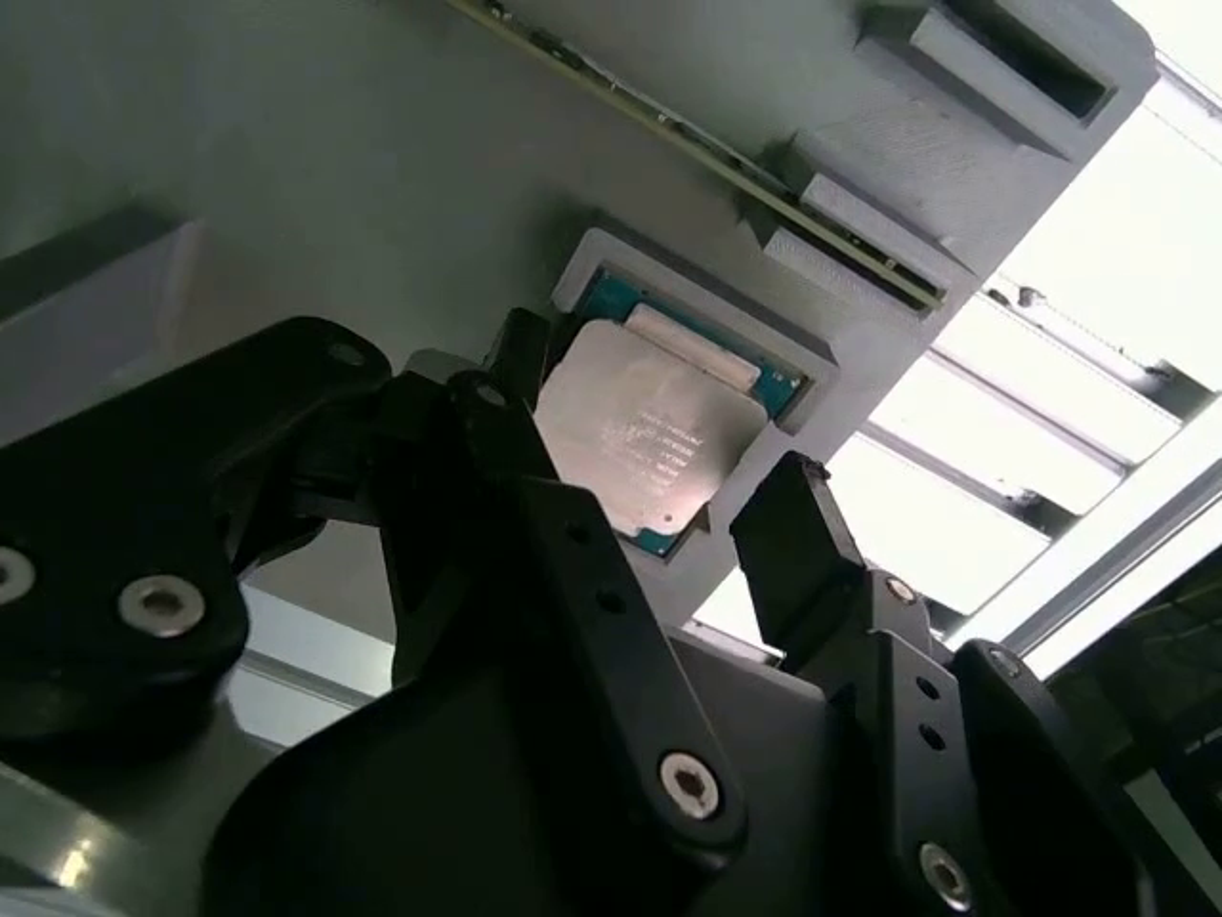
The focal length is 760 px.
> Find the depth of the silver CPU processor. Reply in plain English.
The depth is 14.9 cm.
